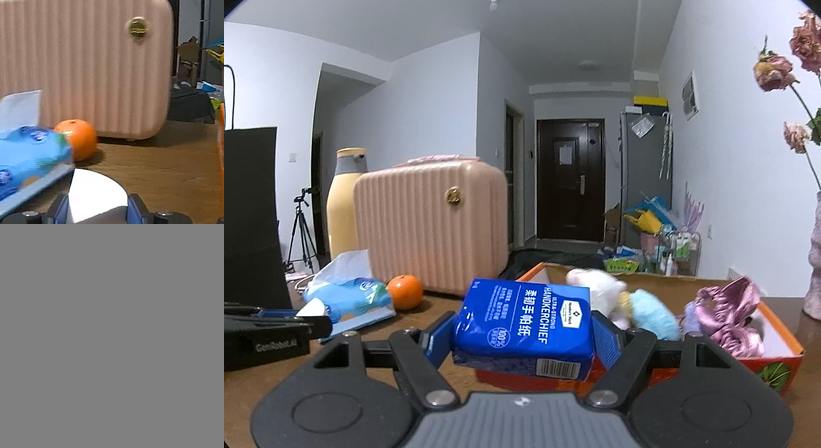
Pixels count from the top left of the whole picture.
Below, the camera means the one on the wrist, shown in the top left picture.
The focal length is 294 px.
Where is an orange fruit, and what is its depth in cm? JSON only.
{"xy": [76, 138], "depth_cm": 38.7}
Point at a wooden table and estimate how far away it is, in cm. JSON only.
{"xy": [158, 165], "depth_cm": 40.1}
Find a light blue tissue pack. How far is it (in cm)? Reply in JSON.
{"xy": [6, 165], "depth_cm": 28.5}
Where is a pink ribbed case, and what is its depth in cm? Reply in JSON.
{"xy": [76, 63], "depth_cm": 42.5}
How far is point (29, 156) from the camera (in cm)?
31.2
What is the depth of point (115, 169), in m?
0.391
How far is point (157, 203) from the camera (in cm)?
31.9
